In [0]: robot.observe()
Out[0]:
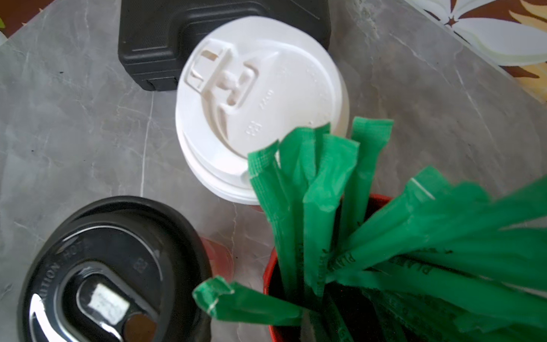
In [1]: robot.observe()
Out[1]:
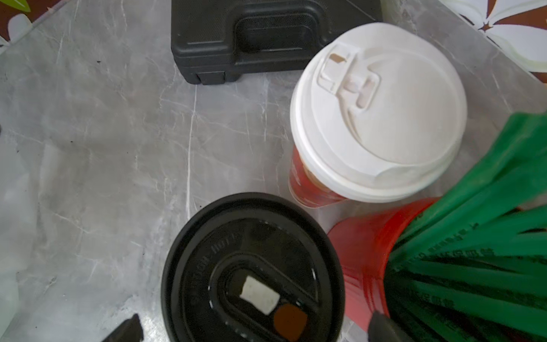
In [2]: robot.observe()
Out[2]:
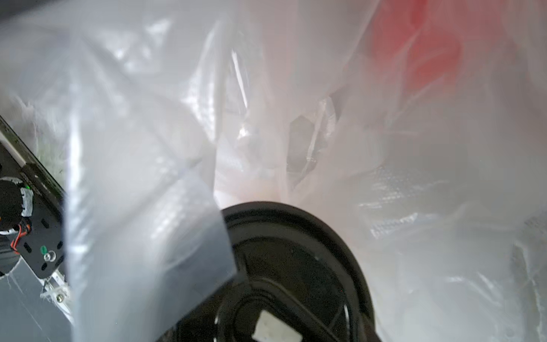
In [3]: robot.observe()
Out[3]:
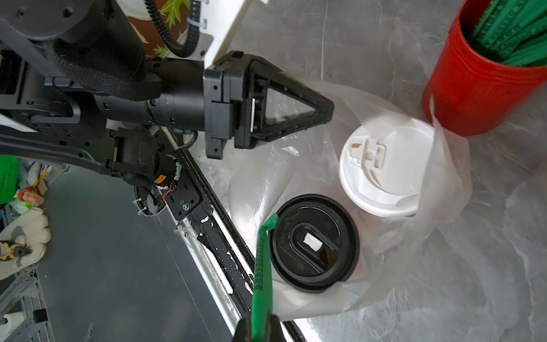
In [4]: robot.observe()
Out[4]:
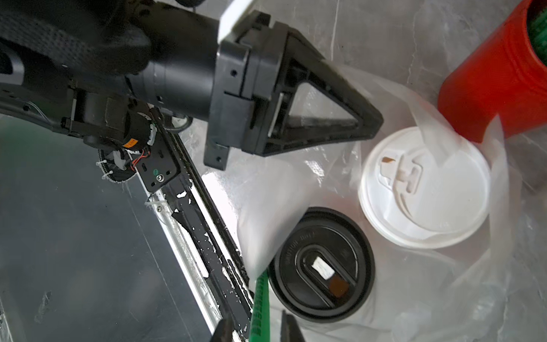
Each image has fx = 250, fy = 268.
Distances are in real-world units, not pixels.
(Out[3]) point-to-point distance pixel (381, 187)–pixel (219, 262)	13 inches
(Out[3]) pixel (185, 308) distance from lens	18 inches
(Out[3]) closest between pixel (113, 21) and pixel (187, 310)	Pixel (113, 21)
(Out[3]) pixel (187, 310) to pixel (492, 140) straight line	21 inches
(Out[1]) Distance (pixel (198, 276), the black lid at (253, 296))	1 inch
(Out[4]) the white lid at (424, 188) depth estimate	8 inches
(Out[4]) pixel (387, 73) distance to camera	16 inches
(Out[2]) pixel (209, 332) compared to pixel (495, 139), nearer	Pixel (209, 332)
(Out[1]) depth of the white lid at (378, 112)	5 inches
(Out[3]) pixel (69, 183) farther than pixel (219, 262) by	7 inches
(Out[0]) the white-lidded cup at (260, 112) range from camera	5 inches
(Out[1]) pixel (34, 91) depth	12 inches
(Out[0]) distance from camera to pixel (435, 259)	5 inches
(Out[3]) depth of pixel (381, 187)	9 inches
